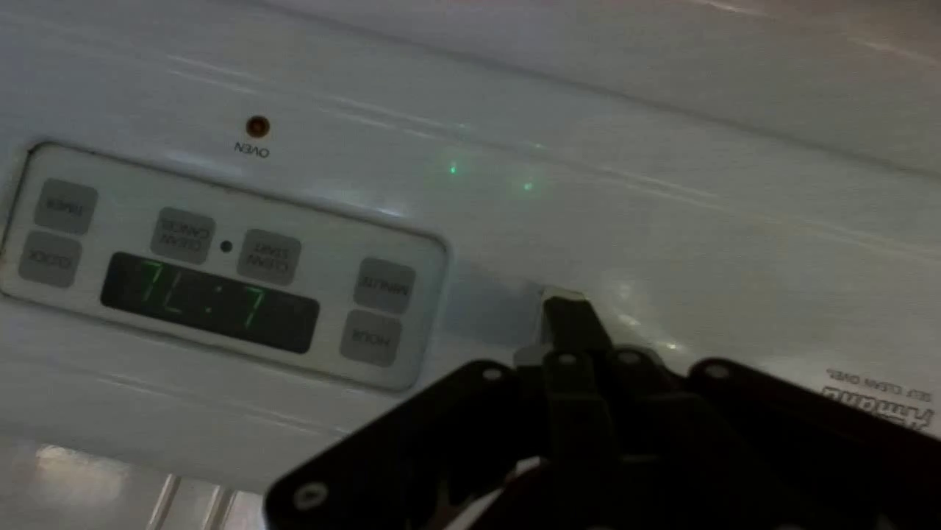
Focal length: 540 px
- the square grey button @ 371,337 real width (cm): 1.9
